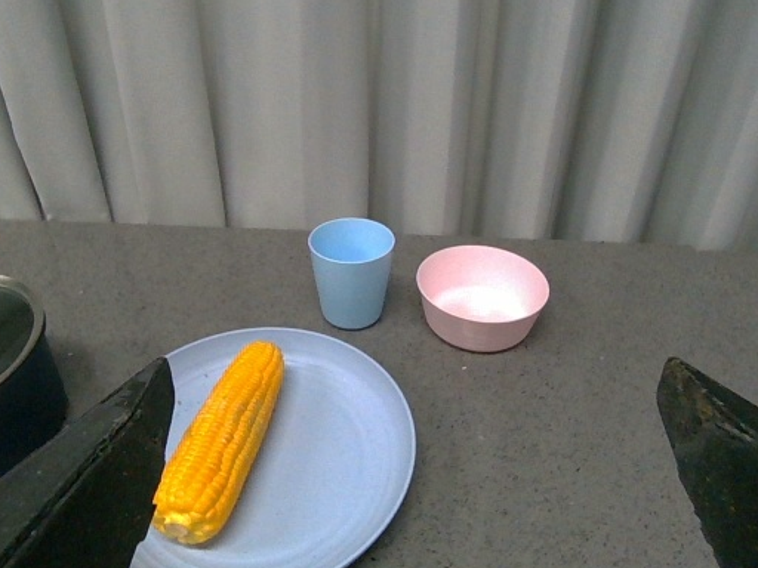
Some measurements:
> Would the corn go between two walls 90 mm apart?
yes
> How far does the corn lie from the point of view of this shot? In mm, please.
355 mm
